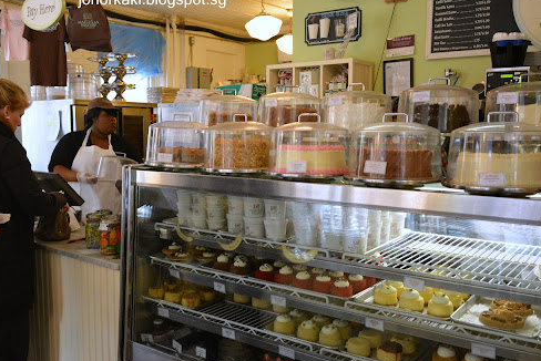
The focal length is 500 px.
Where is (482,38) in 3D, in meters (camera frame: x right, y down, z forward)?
(1.90, -1.27, 4.57)

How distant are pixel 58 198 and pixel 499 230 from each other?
2.43 m

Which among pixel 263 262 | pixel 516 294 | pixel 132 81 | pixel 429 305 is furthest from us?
pixel 132 81

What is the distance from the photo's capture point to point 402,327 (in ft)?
6.13

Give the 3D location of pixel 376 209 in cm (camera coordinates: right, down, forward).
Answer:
(38, 11, 183)

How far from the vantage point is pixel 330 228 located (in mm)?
2043

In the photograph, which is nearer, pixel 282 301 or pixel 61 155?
pixel 282 301

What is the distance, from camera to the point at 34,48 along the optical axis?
19.4 feet

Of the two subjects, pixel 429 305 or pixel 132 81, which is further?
pixel 132 81

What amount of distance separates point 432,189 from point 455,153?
19 centimetres

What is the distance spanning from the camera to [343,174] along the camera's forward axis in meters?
2.02

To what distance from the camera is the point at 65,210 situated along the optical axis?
10.7 feet

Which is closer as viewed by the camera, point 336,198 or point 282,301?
point 336,198

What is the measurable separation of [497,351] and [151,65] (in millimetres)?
8170

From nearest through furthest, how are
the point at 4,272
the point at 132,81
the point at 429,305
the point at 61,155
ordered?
the point at 429,305, the point at 4,272, the point at 61,155, the point at 132,81

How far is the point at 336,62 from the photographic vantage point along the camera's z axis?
5106 mm

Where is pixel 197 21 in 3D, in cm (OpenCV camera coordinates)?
(-135, -296, 939)

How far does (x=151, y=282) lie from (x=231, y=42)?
27.5 ft

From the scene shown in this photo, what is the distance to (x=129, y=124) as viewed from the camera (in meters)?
6.57

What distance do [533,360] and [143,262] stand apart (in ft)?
5.77

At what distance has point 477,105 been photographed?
7.42 feet

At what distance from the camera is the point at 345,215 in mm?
1997

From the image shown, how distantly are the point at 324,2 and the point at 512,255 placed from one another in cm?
436
